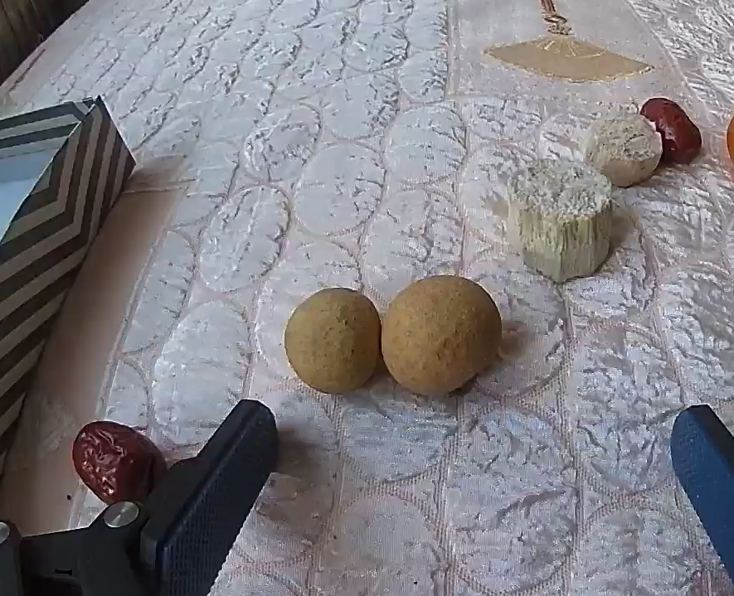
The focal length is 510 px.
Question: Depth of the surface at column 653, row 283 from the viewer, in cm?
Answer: 12.5 cm

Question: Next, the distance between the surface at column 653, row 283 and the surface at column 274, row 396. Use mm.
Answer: 107 mm

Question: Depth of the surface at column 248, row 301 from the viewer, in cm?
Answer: 14.6 cm

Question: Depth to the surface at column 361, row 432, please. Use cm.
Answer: 11.8 cm

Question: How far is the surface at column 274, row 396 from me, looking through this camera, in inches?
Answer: 5.0 in

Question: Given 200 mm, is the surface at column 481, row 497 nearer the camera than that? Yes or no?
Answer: yes

